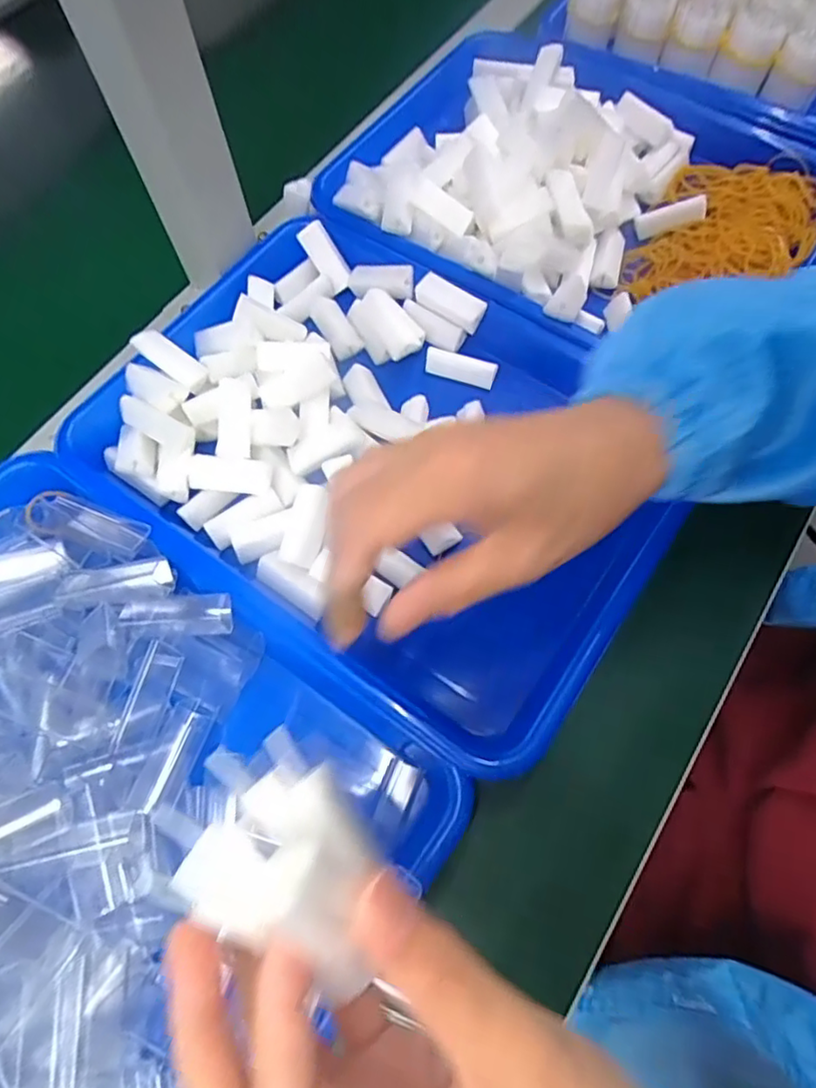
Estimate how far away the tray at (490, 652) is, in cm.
36.9
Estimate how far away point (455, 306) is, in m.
0.386
